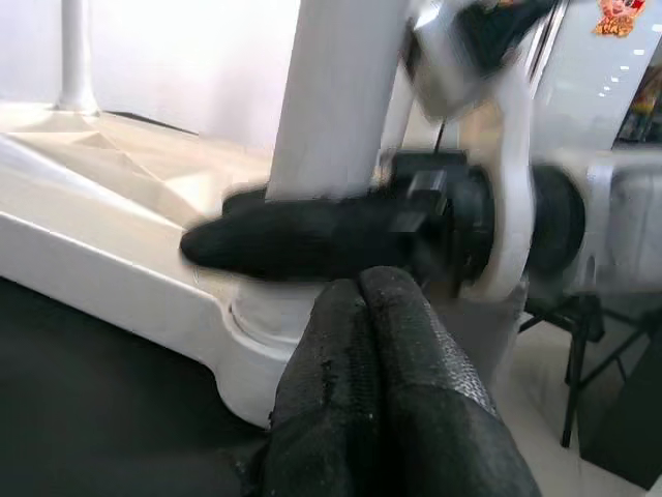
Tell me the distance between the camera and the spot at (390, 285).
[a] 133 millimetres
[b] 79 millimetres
[b]
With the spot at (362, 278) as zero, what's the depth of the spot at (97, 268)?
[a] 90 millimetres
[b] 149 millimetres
[b]
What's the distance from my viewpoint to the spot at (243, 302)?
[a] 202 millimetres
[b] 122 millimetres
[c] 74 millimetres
[a]
